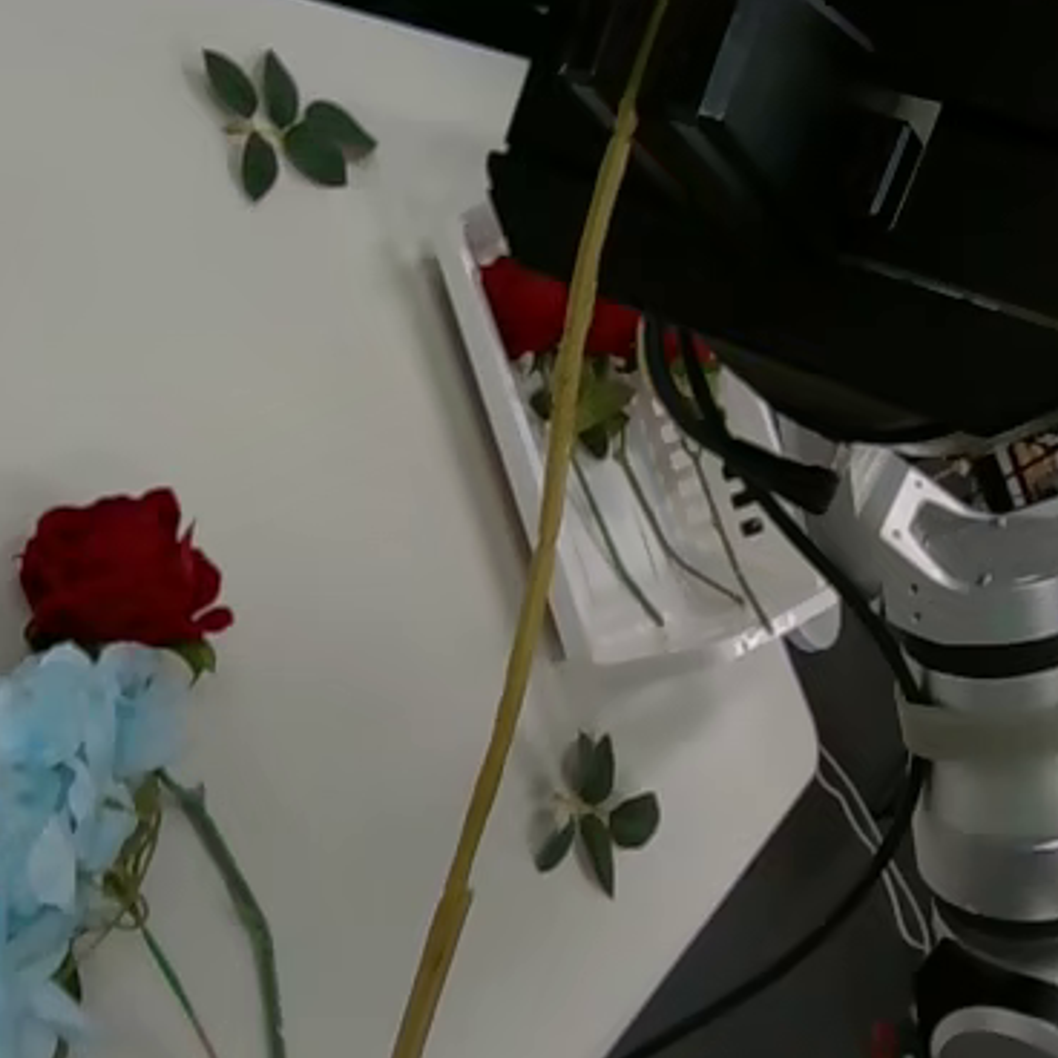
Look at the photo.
the red rose @ 119,567 grasp width = 74 mm
the red rose @ 119,567 range from camera = 454 mm
camera-to-white slotted basket distance = 831 mm
